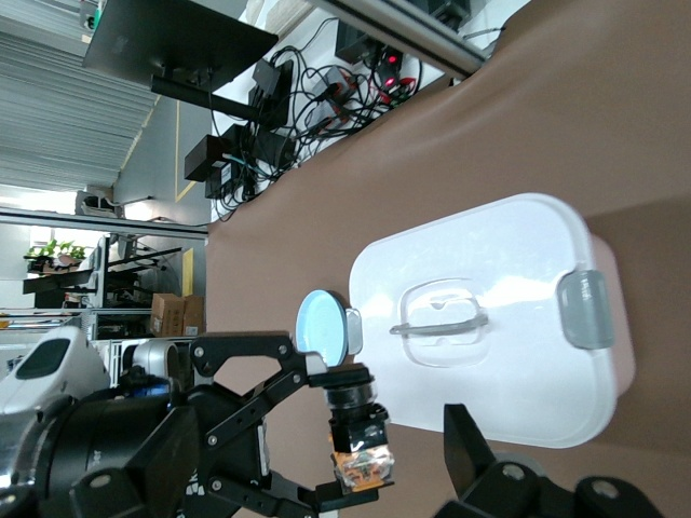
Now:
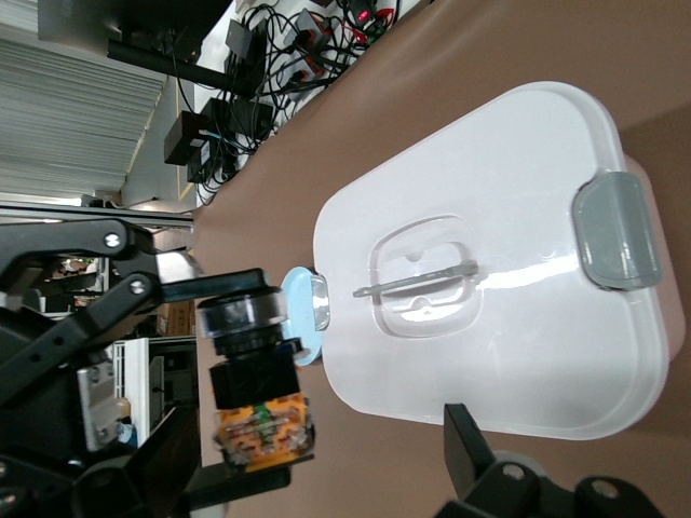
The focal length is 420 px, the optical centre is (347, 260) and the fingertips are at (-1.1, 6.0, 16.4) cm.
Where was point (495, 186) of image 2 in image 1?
[503, 263]
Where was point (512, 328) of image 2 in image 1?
[512, 367]
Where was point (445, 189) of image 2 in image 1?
[465, 259]
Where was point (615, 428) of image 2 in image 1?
[580, 441]
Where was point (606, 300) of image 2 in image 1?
[577, 354]
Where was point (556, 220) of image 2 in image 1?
[546, 296]
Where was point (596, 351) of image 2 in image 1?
[570, 388]
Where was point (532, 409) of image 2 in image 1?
[524, 425]
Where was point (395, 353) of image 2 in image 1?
[419, 377]
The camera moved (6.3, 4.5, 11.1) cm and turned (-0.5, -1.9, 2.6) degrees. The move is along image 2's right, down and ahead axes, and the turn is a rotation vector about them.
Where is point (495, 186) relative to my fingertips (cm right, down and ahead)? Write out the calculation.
Same point in image 1: (503, 263)
Lens distortion: small
Without the rotation = (503, 263) rotated by (0.5, 1.9, -2.6) degrees = (519, 252)
Parallax in y = 252 − 186 = 66 px
Pixels from centre = 252 − 260 = -8 px
Depth = (focal length × move down − pixels from centre × move ahead) ÷ parallax = (420 × 4.5 − (-8) × 11.1) ÷ 66 = (1890 − (-88.8)) ÷ 66 = 1978.8 ÷ 66 = 30.0 cm
Right of the camera = (x − centre x) × depth ÷ focal length = (495 − 347) × 30.0 ÷ 420 = 10.6 cm
Down from the camera = (y − centre y) × depth ÷ focal length = (186 − 260) × 30.0 ÷ 420 = -5.3 cm
From the fingertips = (right, down, depth) − fingertips = (10.6, -5.3, 30.0) − (-1.1, 6.0, 16.4) = (11.7, -11.3, 13.6) cm
Is that point where the fingertips would close? no
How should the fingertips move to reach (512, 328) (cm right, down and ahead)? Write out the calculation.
Same point in image 1: (512, 367)
Lens distortion: small
Without the rotation = (512, 367) rotated by (0.5, 1.9, -2.6) degrees = (533, 357)
Parallax in y = 357 − 328 = 29 px
Pixels from centre = 357 − 260 = 97 px
Depth = (focal length × move down − pixels from centre × move ahead) ÷ parallax = (420 × 4.5 − 97 × 11.1) ÷ 29 = (1890 − 1076.7) ÷ 29 = 813.3 ÷ 29 = 28.0 cm
Right of the camera = (x − centre x) × depth ÷ focal length = (512 − 347) × 28.0 ÷ 420 = 11.0 cm
Down from the camera = (y − centre y) × depth ÷ focal length = (328 − 260) × 28.0 ÷ 420 = 4.5 cm
From the fingertips = (right, down, depth) − fingertips = (11.0, 4.5, 28.0) − (-1.1, 6.0, 16.4) = (12.1, -1.5, 11.6) cm
Is that point where the fingertips would close? no
